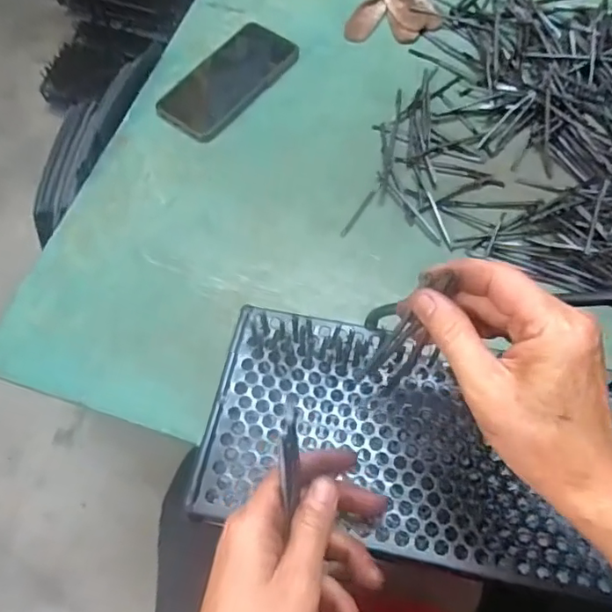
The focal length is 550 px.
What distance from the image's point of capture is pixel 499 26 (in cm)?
62.2

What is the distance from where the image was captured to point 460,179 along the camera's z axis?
54.1cm

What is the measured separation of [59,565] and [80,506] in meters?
0.104

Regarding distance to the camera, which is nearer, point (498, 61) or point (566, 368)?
point (566, 368)

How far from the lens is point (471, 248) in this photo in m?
0.503

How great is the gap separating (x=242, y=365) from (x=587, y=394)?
8.41 inches

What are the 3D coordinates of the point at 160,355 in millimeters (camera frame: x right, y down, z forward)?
(-125, 43, 471)

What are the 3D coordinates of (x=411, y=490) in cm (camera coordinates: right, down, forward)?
(8.1, 14.1, 41.9)

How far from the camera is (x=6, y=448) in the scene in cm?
104.4

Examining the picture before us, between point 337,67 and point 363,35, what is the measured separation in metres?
0.061

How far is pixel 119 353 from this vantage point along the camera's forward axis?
46.9 cm

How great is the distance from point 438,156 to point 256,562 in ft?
1.416

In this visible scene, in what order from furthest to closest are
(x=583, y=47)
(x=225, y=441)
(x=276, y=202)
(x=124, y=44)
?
(x=124, y=44), (x=583, y=47), (x=276, y=202), (x=225, y=441)

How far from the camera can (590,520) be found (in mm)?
241

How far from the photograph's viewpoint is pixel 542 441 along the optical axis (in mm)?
241

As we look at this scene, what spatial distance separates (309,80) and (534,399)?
0.473 m

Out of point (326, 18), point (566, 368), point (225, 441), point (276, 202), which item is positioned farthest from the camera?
point (326, 18)

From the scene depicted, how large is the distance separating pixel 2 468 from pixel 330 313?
0.859 metres

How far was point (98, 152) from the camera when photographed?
559 mm

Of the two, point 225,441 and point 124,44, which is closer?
point 225,441

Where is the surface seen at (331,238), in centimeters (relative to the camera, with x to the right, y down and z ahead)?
(2.5, -6.4, 51.7)

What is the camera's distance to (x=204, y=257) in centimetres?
51.1

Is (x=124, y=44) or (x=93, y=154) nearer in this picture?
(x=93, y=154)
